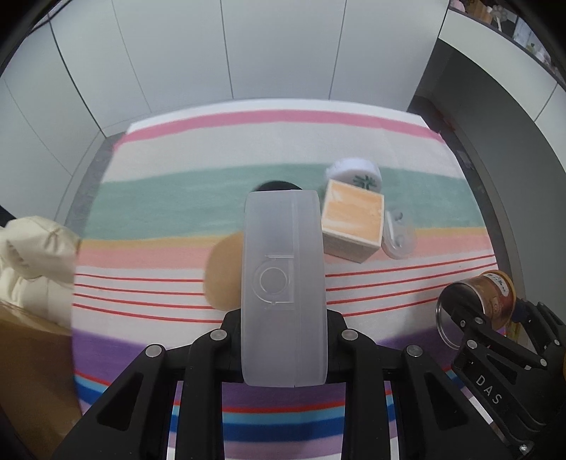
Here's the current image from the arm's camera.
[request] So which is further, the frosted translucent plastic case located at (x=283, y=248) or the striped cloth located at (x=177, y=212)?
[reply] The striped cloth.
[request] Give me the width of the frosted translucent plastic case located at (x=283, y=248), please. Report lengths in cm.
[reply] 2.9cm.
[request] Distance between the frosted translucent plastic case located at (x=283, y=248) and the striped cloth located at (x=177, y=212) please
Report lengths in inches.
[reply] 6.9in.
